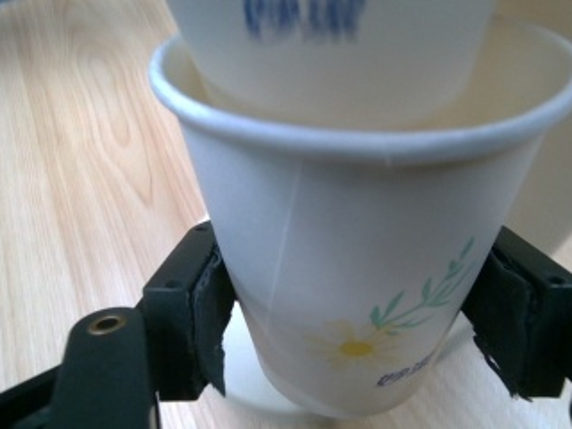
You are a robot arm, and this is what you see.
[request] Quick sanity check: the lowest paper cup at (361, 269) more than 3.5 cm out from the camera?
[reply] Yes.
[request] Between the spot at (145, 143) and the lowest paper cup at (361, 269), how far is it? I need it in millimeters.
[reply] They're about 189 mm apart.
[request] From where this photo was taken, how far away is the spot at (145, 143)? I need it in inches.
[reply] Approximately 8.5 in.
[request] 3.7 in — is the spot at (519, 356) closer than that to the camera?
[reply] Yes.
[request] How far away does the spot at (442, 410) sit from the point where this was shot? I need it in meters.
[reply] That's 0.125 m.
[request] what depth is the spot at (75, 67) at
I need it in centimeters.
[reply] Estimated at 26.9 cm.
